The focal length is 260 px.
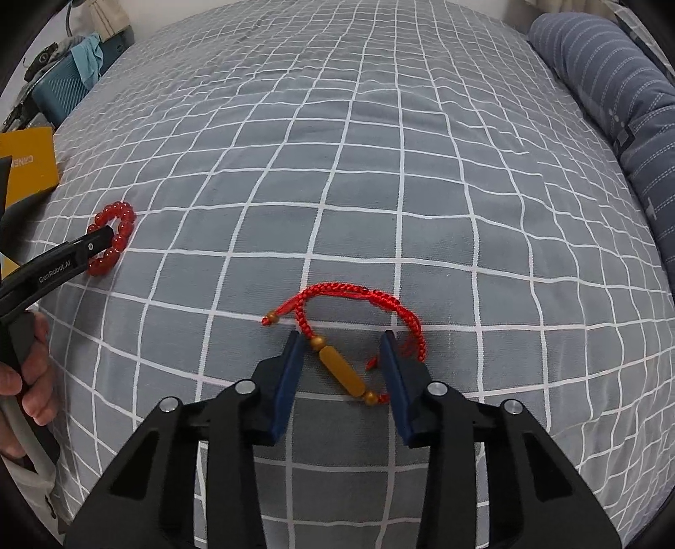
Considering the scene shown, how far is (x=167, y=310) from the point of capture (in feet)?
0.419

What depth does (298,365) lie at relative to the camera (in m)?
0.100

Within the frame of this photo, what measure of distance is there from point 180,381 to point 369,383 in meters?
0.101

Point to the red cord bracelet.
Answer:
(350, 296)

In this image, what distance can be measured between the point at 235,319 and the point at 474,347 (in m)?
0.128

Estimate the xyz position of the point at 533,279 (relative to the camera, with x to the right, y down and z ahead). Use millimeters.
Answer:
(126, 3, 140)

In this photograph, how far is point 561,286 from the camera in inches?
5.39

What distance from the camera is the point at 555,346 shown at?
120 millimetres

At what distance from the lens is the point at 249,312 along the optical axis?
0.129 metres

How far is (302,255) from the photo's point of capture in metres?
0.143

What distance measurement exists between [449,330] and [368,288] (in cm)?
4.9

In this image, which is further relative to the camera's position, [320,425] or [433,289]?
[433,289]

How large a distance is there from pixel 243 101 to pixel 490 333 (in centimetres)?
31.9

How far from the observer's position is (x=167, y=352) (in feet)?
0.385

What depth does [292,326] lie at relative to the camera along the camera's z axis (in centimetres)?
12.7

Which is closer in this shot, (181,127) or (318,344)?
(318,344)

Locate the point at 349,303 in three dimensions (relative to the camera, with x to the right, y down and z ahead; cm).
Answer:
(0.2, 1.4, 13.2)

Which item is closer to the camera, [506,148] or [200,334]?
[200,334]

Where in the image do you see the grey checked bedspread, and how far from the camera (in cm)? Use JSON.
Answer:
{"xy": [380, 178], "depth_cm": 17.2}
